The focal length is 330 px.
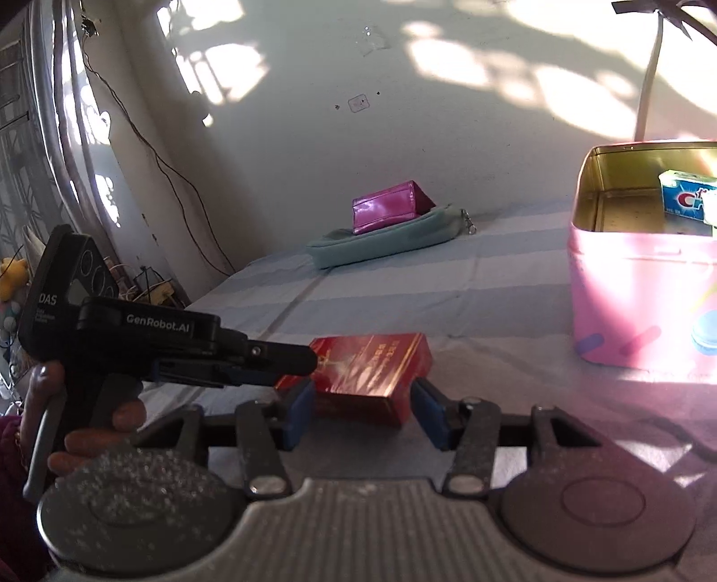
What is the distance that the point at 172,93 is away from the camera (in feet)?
2.083

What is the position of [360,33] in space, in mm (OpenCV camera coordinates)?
(0, -393, 397)

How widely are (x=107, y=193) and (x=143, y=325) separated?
38.32 inches

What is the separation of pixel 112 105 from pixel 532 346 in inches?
41.02

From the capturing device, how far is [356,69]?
0.437 meters

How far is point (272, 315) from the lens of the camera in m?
0.398

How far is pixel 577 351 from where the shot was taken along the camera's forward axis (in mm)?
151

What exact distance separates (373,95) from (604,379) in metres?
0.483

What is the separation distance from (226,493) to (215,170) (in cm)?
80.2

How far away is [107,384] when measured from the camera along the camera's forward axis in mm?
147

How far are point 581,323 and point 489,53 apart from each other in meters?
0.392

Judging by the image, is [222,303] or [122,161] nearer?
[222,303]

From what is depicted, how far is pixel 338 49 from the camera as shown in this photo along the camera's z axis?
42.9cm

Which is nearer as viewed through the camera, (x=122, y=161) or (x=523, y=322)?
(x=523, y=322)

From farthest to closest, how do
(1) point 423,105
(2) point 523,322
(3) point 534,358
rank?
(1) point 423,105
(2) point 523,322
(3) point 534,358

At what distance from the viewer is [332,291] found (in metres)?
0.388

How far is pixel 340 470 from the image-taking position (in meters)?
0.156

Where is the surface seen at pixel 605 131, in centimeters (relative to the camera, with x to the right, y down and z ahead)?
(32.0, -21.4, 31.2)

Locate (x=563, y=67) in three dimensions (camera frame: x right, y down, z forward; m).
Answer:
(0.259, -0.292, 0.296)

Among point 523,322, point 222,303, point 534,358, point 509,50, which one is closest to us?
point 534,358

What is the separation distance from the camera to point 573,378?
0.463ft

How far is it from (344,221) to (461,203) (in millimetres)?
226

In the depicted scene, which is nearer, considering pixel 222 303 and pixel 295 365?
pixel 295 365
